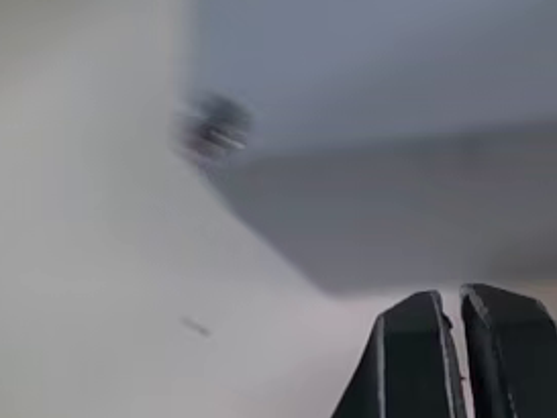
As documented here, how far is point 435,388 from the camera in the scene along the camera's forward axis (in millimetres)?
74

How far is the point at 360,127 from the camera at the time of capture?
8.4 cm

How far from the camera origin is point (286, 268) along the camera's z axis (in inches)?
5.42

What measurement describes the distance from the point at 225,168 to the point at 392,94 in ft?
0.066

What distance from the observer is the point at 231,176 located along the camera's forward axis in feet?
0.300

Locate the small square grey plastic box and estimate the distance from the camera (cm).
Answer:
(500, 35), 8.1 cm

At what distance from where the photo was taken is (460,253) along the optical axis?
0.107 metres

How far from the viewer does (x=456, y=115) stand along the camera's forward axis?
0.080m

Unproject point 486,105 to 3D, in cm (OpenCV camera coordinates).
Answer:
(2.1, -1.0, 7.9)

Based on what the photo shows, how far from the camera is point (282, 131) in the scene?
88 mm

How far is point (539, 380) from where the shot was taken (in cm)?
7.3

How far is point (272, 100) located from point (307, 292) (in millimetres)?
52

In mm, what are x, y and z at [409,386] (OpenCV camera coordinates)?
(13, 17, 75)
